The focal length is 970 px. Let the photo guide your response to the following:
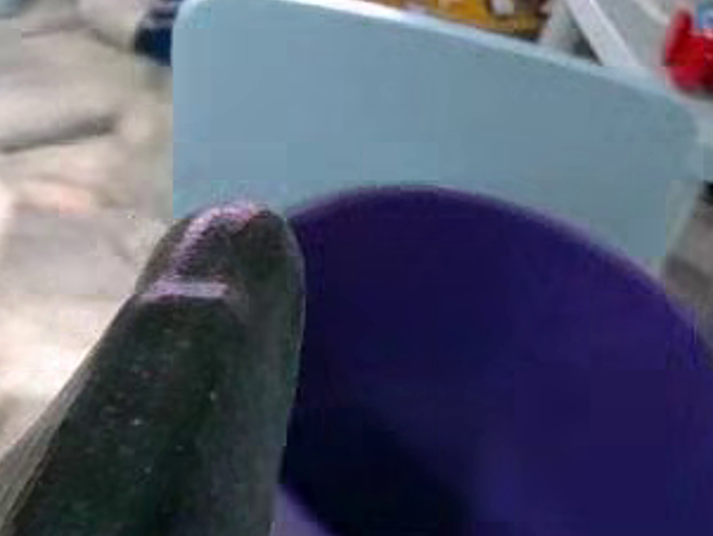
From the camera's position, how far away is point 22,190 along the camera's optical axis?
4.399ft

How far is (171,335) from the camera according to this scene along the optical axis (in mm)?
72

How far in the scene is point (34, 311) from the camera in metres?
1.191

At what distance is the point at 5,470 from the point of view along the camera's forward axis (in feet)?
0.223

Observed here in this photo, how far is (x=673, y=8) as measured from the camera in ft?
4.202

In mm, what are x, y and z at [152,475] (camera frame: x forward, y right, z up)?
(62, -12, -13)

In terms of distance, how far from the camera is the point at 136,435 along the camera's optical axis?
65mm

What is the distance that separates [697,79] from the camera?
1.059 m

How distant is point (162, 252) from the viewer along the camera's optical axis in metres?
0.088

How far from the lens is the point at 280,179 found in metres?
0.649
